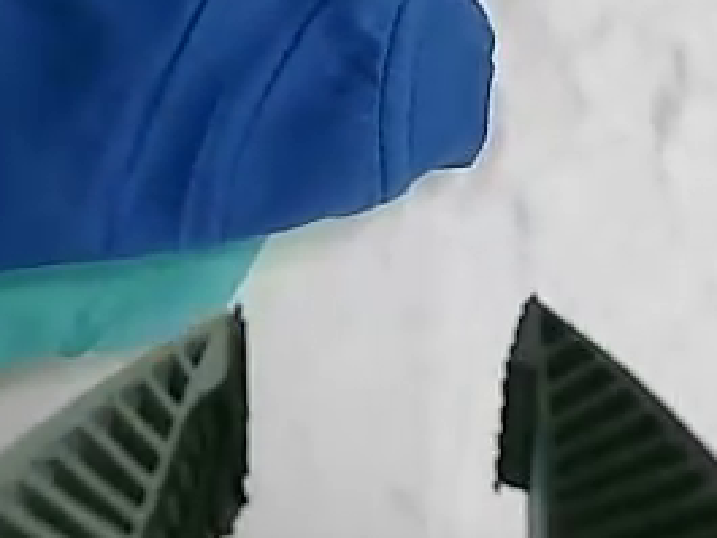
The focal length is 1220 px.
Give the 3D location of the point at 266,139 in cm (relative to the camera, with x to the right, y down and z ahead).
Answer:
(-2.1, -2.9, 27.5)

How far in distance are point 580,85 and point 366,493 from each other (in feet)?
0.365

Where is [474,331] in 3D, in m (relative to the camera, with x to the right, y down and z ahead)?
(0.028, 0.015, 0.297)

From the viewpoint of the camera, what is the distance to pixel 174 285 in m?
0.294

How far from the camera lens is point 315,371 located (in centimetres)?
30.6

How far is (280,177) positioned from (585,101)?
0.075 m

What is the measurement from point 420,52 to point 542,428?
0.173 meters

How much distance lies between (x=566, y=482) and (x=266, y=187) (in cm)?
18.1

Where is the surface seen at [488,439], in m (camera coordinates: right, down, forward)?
(0.031, 0.040, 0.299)

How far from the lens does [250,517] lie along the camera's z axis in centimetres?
31.2

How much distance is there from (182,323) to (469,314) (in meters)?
0.070

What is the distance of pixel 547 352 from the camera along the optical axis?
12.3cm

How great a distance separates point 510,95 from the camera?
0.956 ft

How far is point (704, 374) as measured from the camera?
0.288 m

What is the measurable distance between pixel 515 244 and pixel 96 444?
0.196m

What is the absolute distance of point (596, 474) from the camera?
0.106 m

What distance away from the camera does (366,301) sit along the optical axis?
30.2 centimetres

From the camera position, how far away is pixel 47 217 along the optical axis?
0.894 ft
